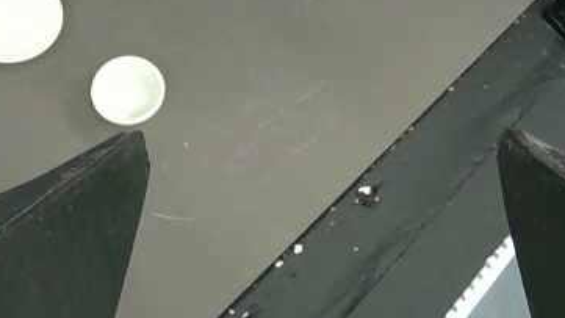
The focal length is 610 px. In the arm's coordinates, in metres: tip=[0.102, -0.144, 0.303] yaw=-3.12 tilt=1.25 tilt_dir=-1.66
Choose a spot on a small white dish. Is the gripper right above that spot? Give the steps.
Small white dish: at (129, 83)
Where the gripper would land: (190, 244)
Offset right in the picture ≈ -0.051 m
Offset up in the picture ≈ 0.099 m
Picture right, in the arm's axes = (cos(yaw), sin(yaw)) = (cos(-3.12), sin(-3.12)) = (-1.000, -0.022)
Picture up, in the arm's axes = (-sin(yaw), cos(yaw)) = (0.022, -1.000)
Move = offset right * picture right + offset up * picture up = -0.051 * (-1.000, -0.022) + 0.099 * (0.022, -1.000) = (0.053, -0.098) m
New position = tip + move = (0.102, -0.144) + (0.053, -0.098) = (0.155, -0.242) m
Distance to move = sqrt(0.053^2 + (-0.098)^2) = 0.111 m
Lined up (within 0.02 m)? 0.111 >= 0.02, so no
